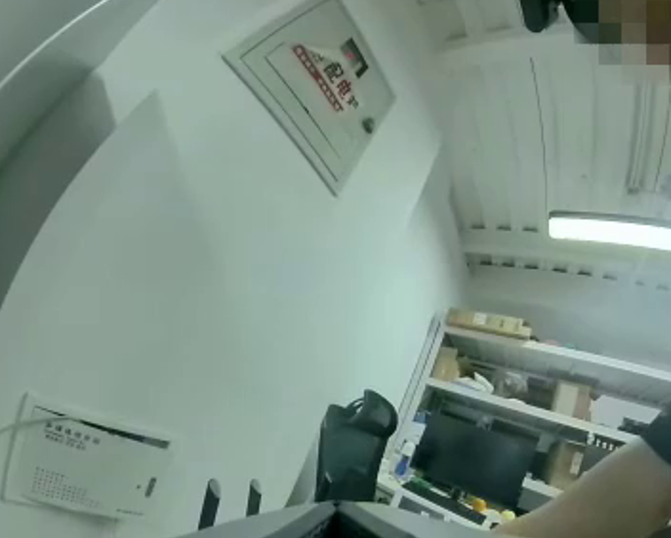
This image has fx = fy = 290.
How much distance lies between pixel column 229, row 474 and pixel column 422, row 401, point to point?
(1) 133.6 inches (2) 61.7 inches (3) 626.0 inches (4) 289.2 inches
2
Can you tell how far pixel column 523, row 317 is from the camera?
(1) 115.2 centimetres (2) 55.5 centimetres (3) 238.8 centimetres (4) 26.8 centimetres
3
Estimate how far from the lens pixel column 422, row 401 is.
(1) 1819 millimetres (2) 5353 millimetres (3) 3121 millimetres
1
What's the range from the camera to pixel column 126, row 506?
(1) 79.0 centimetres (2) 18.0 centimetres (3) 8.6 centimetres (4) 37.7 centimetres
4
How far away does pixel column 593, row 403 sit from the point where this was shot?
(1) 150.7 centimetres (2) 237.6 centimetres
1
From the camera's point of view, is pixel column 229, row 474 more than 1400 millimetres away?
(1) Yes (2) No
2
